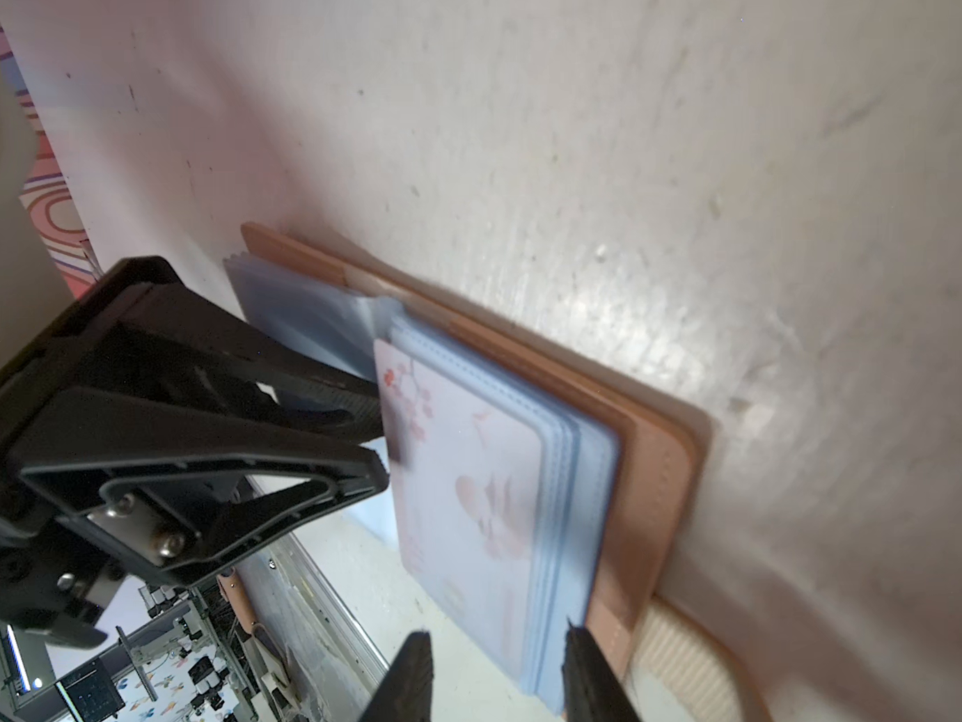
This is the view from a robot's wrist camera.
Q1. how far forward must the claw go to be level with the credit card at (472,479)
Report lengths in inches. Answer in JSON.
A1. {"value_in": 1.5}

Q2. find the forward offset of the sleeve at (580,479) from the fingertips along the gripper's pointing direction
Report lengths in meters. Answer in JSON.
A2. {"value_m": 0.018}

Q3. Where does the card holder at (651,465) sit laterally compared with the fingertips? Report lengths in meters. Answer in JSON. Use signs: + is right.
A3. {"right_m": 0.027}

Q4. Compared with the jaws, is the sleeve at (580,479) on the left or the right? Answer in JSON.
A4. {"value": "right"}

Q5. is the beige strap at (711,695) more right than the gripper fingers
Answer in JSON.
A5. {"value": true}

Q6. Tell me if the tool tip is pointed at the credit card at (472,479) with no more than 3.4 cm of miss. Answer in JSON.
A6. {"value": true}

